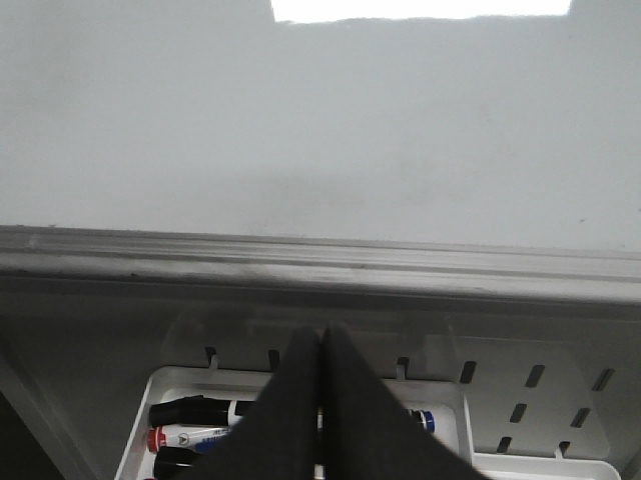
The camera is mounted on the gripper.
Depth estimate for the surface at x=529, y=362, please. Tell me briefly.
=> 29.1 centimeters or so.
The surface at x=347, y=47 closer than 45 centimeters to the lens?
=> yes
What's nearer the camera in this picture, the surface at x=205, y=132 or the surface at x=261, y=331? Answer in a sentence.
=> The surface at x=205, y=132 is closer to the camera.
